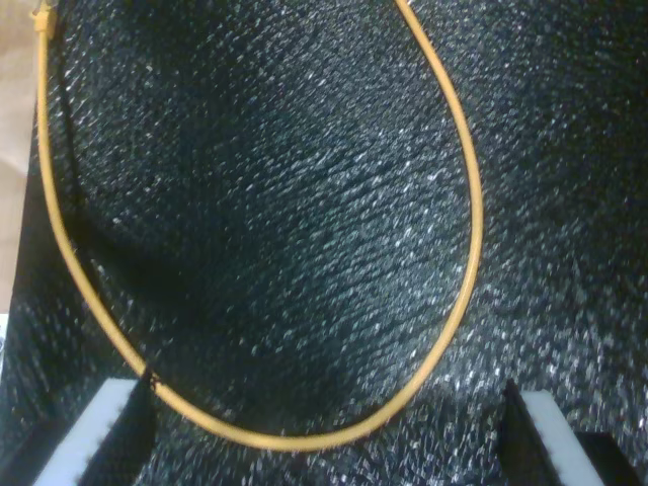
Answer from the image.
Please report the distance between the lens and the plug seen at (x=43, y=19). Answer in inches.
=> 16.8
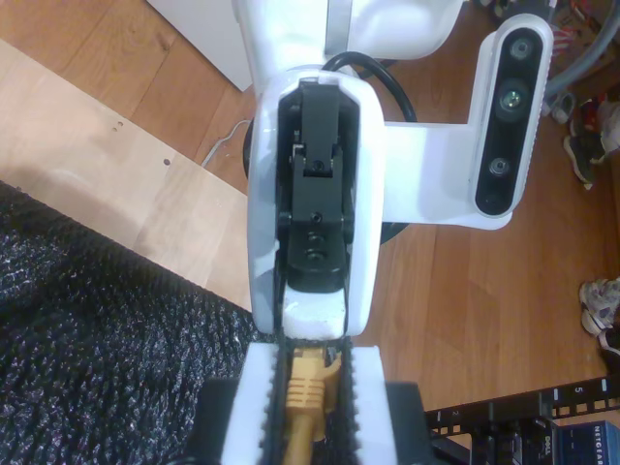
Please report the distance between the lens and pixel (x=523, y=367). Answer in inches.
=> 86.7
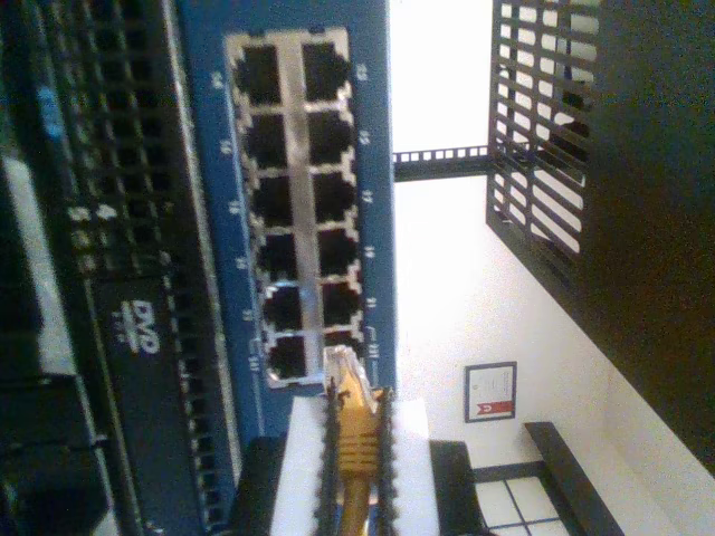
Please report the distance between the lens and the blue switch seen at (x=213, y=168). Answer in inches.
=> 6.0
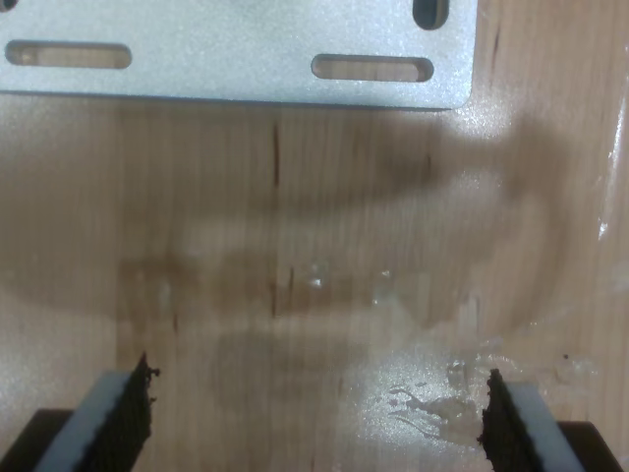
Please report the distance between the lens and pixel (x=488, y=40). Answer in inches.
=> 6.3
